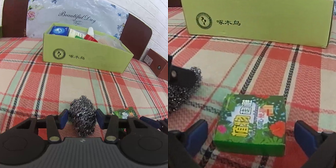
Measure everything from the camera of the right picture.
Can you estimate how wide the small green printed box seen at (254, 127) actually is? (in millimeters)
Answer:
That'd be about 55 millimeters.
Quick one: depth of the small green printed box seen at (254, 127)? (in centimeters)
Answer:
The camera is 14.2 centimeters from the small green printed box seen at (254, 127).
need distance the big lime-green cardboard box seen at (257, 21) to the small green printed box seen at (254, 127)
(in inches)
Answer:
Best guess: 8.2 inches.
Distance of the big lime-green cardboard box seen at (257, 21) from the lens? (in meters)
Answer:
The depth is 0.300 meters.
